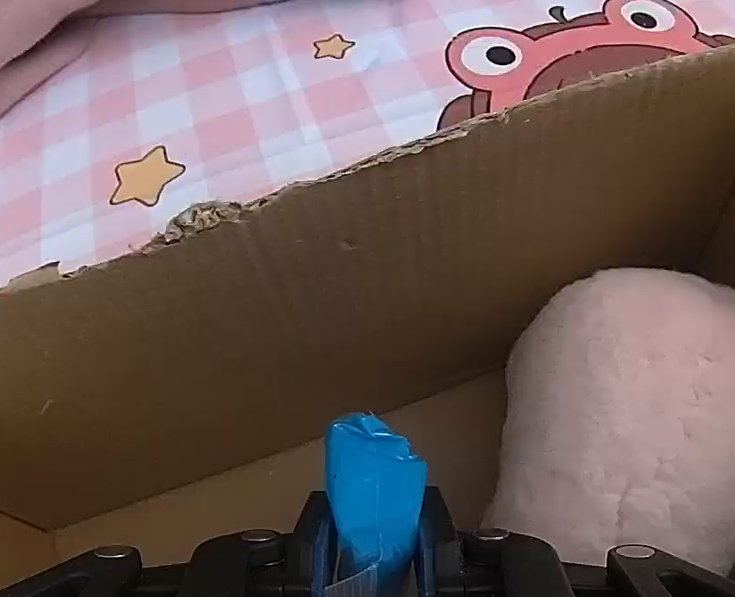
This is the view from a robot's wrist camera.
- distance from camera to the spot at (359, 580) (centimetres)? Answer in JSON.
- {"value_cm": 11.0}
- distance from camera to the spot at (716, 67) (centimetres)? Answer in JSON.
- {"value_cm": 11.9}
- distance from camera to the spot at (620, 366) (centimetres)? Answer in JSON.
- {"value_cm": 13.2}
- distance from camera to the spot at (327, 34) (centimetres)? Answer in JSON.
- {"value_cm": 31.5}
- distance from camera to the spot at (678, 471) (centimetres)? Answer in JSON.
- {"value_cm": 12.4}
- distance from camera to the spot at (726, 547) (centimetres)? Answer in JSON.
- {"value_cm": 12.2}
